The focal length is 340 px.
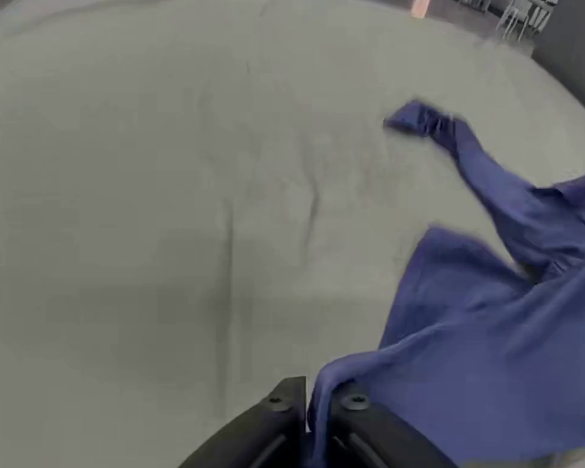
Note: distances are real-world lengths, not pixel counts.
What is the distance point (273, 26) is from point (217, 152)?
0.450 metres

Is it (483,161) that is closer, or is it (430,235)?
(430,235)

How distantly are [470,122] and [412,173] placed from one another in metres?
0.240

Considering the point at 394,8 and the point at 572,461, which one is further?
the point at 394,8

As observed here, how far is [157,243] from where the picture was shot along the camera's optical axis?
0.286 meters

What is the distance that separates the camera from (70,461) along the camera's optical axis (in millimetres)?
169

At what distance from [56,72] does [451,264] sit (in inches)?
24.66

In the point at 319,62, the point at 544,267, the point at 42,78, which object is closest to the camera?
the point at 544,267

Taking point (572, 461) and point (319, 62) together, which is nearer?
point (572, 461)

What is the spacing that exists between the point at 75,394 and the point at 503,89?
970mm

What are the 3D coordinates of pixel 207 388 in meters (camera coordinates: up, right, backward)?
(-0.108, -0.061, -0.222)

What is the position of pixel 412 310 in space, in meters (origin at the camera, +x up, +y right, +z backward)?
(-0.068, 0.105, -0.284)

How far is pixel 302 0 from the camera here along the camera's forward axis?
0.829 meters

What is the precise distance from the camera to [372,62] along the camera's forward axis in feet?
1.982

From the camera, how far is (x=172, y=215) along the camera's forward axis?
306 millimetres

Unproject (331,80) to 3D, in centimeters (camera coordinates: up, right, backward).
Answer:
(24.9, 6.2, -52.0)

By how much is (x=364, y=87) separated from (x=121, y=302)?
0.479m

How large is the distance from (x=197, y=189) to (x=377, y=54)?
53.2 centimetres

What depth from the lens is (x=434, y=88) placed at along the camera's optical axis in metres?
0.589

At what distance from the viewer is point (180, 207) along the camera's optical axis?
31.4 cm

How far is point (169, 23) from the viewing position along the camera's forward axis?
587 mm

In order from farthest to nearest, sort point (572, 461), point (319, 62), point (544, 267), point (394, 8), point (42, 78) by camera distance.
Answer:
point (394, 8)
point (319, 62)
point (42, 78)
point (544, 267)
point (572, 461)

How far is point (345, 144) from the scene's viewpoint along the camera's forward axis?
41.5 cm
